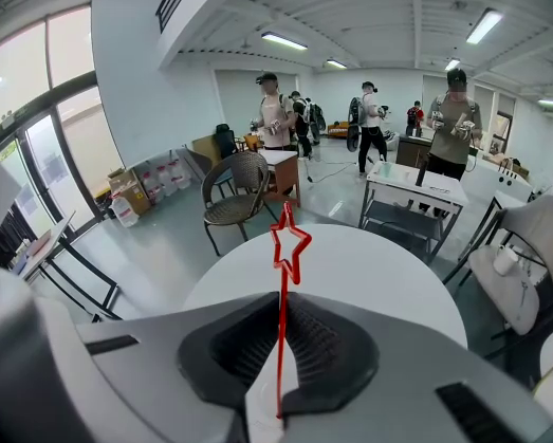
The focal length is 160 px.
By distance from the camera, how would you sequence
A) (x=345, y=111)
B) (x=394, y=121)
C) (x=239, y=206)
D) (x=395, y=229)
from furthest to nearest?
(x=345, y=111) → (x=394, y=121) → (x=395, y=229) → (x=239, y=206)

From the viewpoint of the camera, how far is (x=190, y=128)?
3060 millimetres

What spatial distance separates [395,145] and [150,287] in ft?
20.502

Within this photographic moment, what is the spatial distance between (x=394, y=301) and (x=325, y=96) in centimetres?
687.1

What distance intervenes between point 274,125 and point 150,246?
2.044m

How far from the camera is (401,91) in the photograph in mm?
3294

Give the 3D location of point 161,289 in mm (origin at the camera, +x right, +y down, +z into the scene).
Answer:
(-1008, 593, 1180)

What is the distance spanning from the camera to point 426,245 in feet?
3.644

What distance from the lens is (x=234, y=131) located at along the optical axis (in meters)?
3.861

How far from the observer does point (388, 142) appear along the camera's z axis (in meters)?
3.898

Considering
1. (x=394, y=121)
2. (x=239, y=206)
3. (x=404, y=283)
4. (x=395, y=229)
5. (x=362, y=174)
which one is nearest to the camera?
(x=404, y=283)

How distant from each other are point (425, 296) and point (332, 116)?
671.2 cm

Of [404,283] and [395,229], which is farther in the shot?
[395,229]

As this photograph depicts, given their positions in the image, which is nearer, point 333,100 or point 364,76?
point 364,76

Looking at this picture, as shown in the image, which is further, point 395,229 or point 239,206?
point 395,229

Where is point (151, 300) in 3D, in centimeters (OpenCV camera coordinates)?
(-105.6, 67.2, 108.9)

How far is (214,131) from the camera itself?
346.5 centimetres

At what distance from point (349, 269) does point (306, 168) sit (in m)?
3.318

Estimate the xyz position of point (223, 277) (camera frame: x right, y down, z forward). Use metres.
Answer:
(-0.115, 0.121, 0.330)

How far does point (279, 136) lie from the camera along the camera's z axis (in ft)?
5.977

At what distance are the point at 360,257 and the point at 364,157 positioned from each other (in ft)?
10.152

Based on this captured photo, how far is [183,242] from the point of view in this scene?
5.355ft

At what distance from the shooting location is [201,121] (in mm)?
3157
